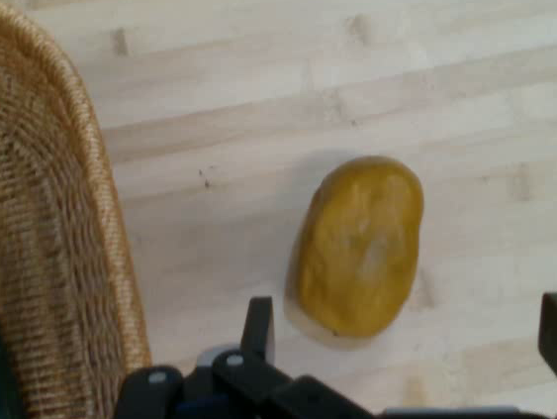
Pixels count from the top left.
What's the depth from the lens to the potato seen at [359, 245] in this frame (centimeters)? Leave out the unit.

28.4

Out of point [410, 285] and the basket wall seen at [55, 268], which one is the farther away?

basket wall seen at [55, 268]

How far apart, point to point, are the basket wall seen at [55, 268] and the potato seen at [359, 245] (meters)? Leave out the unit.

0.169

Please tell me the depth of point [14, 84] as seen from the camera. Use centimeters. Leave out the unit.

35.6

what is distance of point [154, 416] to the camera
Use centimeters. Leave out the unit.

10.7

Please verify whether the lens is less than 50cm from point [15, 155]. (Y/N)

Y.

